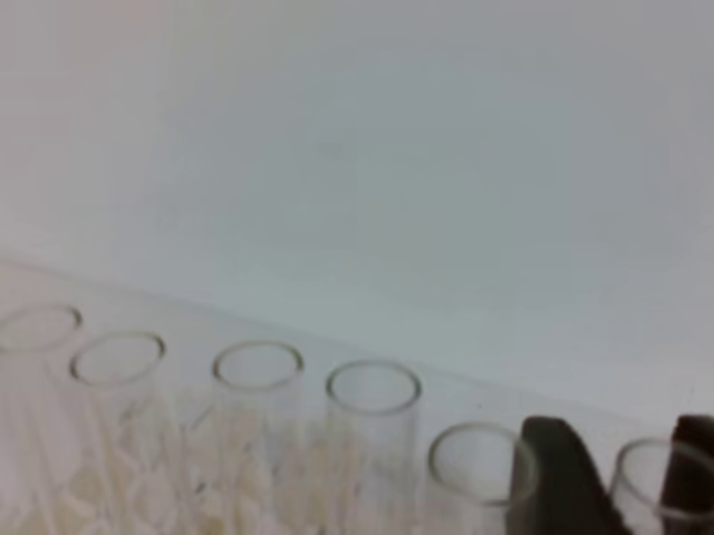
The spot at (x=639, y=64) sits 11.0 in from the camera.
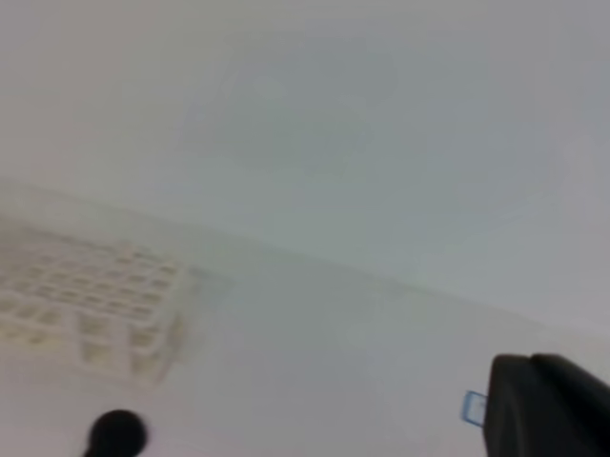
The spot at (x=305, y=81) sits 21.0 in from the camera.
